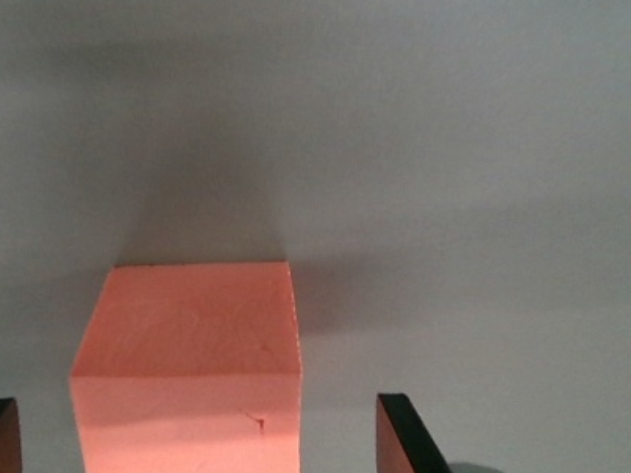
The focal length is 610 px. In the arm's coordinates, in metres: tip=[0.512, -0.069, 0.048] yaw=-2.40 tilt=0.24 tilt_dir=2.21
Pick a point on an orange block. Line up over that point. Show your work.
Orange block: at (188, 364)
Spot straight below the gripper: (198, 403)
Error right in the image ≈ -0.003 m
Error up in the image ≈ 0.008 m
Image right, in the arm's axes = (cos(yaw), sin(yaw)) = (cos(-2.40), sin(-2.40)) = (-0.737, -0.675)
Image up, in the arm's axes = (-sin(yaw), cos(yaw)) = (0.675, -0.737)
Move = error right · image right + error up · image up = -0.003 · (-0.737, -0.675) + 0.008 · (0.675, -0.737) = (0.008, -0.004) m
Target = tip + move = (0.512, -0.069) + (0.008, -0.004) = (0.520, -0.073) m
Length of the move = √(0.008² + (-0.004)²) = 0.009 m
Already lined up (within 0.02 m)? 0.009 < 0.02, so yes
